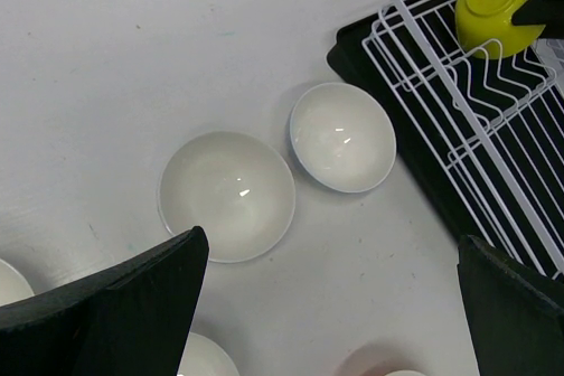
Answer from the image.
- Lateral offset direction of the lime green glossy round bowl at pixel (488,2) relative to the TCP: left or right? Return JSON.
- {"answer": "right"}
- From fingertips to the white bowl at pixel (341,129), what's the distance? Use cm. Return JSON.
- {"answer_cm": 34.1}
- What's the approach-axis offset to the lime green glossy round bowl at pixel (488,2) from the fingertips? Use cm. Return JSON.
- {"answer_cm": 39.3}
